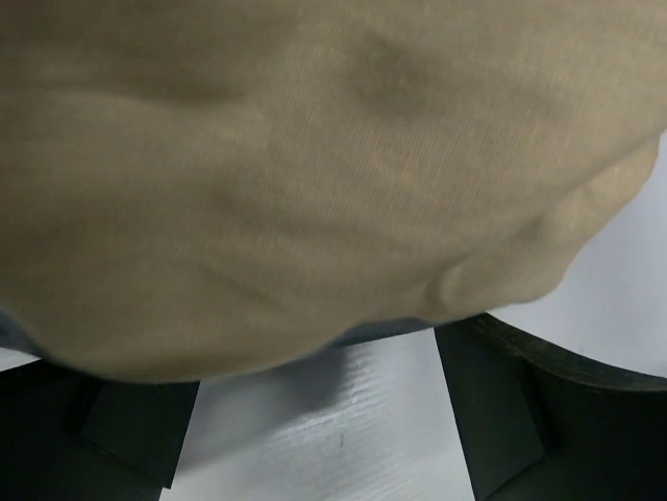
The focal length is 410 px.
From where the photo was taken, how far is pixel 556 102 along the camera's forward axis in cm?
6.3

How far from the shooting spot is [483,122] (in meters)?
0.06

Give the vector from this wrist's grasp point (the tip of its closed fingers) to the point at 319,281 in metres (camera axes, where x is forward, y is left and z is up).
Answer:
(-0.079, -0.003, 0.012)

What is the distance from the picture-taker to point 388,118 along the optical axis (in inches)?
2.53

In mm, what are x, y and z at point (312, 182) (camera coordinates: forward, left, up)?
(64, 4, 12)

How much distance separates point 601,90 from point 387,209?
39mm

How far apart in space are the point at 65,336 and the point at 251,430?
89 mm

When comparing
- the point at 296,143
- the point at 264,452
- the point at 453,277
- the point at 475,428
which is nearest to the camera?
the point at 296,143

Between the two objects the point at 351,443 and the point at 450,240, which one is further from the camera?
the point at 351,443

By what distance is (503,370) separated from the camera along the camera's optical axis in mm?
90

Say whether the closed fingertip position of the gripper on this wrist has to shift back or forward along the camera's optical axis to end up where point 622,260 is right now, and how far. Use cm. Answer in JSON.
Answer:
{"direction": "forward", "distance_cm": 7.2}

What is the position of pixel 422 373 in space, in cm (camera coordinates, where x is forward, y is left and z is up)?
(17.0, -3.6, -4.9)

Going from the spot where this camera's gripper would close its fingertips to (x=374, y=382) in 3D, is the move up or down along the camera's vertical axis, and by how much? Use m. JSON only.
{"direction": "down", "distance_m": 0.034}

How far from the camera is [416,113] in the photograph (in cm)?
6.4

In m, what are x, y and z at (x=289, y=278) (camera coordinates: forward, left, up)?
(0.069, 0.008, -0.004)

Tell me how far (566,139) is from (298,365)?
0.383 feet

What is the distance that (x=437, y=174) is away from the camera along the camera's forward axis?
0.07 m

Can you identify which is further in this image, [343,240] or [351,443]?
[351,443]

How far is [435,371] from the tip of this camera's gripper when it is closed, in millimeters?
62

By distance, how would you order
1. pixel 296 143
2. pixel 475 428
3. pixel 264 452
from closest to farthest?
pixel 296 143
pixel 475 428
pixel 264 452

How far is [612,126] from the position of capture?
68 millimetres

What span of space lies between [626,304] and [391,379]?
0.15 metres

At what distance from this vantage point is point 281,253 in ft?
0.22

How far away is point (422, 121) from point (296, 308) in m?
0.04

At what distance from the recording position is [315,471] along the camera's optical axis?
5.98 inches

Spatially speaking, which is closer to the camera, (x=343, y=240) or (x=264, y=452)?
(x=343, y=240)

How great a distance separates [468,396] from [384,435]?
0.06 m
